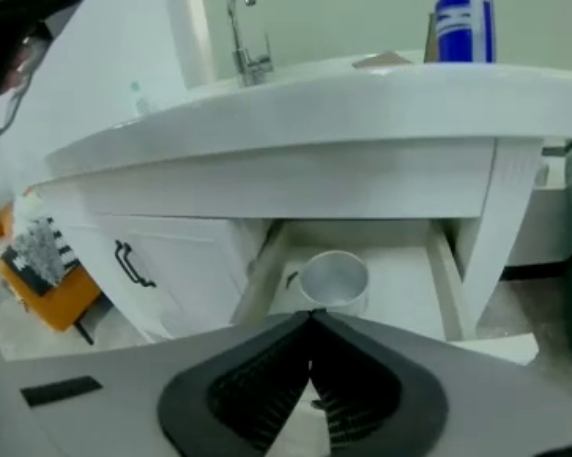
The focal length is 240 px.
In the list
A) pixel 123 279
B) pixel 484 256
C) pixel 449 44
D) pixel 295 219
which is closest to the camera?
pixel 449 44

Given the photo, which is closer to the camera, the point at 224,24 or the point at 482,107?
the point at 482,107

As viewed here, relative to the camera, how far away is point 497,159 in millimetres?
158

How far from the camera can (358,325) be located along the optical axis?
9.5cm

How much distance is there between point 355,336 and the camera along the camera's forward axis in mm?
84

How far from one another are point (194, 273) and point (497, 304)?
4.007 ft

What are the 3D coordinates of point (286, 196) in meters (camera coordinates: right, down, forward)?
(0.000, -0.036, 0.260)

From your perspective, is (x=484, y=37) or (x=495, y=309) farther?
(x=495, y=309)

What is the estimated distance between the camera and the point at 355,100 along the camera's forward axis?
0.139 m

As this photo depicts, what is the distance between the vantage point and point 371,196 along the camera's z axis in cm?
22.6

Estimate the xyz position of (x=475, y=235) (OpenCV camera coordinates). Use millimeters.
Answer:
(208, 14, 216)

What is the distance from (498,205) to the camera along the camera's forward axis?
0.591ft

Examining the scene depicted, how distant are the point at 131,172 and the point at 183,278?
22.6 cm

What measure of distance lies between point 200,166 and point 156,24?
739 millimetres

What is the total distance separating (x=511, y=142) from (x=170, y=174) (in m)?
0.380

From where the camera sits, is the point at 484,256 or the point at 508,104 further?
the point at 484,256

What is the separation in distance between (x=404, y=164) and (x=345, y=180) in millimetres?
58

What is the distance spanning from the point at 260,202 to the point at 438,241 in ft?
0.817

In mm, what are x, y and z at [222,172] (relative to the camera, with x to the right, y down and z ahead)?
(-74, -63, 266)

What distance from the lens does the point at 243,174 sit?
25.8cm

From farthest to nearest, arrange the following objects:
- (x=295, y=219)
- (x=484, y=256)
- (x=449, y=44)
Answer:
(x=295, y=219), (x=484, y=256), (x=449, y=44)

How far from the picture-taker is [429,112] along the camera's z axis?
0.417ft

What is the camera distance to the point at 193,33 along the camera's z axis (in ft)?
2.144
